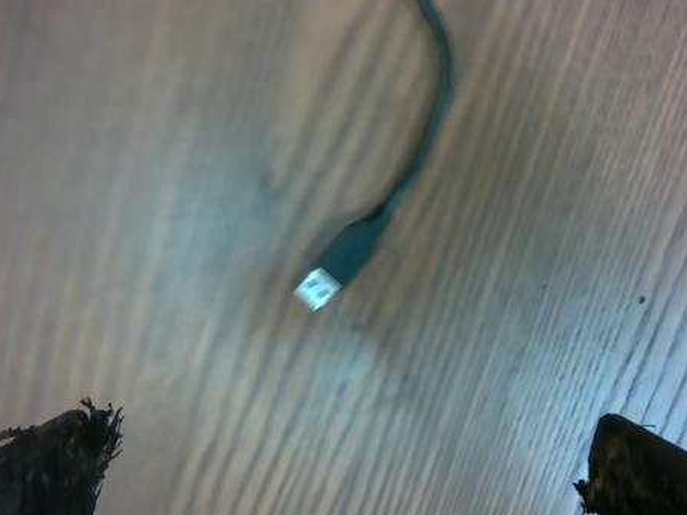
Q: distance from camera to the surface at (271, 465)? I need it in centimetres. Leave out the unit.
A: 21.5
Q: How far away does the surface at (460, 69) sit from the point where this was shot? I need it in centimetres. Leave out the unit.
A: 19.6
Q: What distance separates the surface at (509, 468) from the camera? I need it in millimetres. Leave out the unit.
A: 214
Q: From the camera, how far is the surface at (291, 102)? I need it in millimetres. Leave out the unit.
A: 198
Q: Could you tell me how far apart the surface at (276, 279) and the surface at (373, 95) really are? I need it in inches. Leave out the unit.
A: 3.3
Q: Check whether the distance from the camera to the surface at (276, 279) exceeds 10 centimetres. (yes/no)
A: yes
